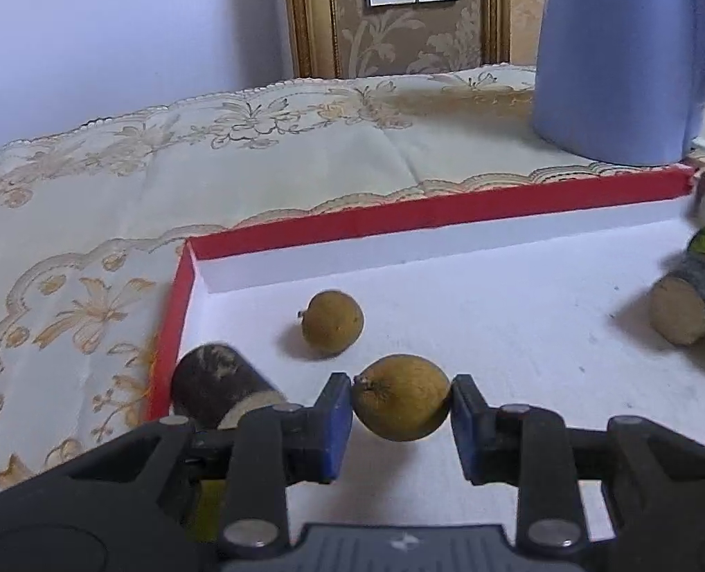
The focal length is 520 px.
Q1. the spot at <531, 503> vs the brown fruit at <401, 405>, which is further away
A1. The brown fruit at <401, 405>, it's more distant.

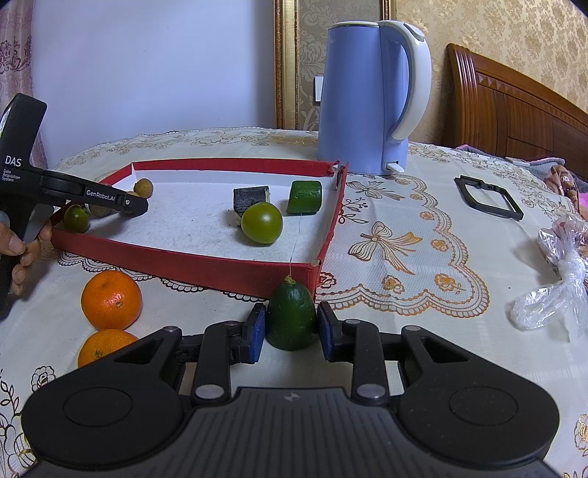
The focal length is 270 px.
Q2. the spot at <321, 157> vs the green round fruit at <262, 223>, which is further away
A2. The spot at <321, 157>, it's more distant.

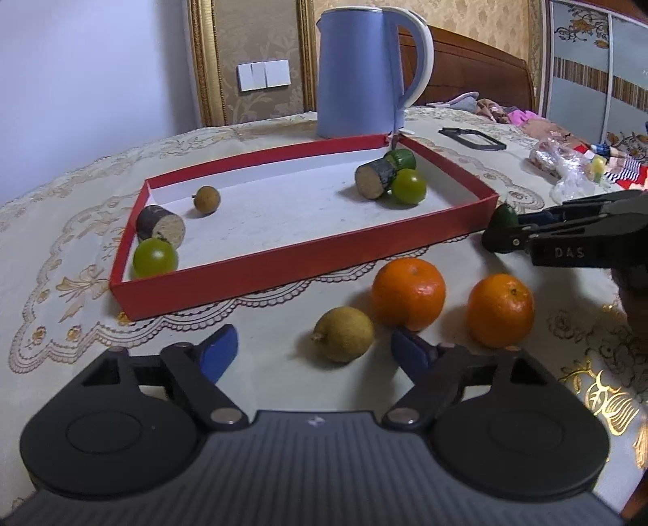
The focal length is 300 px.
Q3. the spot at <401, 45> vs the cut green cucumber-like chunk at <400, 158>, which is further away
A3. The spot at <401, 45>, it's more distant.

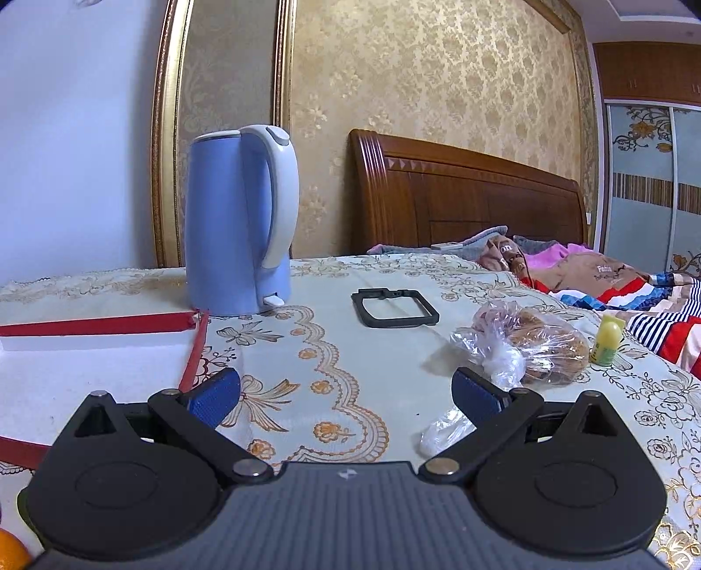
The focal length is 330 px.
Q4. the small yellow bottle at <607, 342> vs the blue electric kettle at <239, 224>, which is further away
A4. The blue electric kettle, it's more distant.

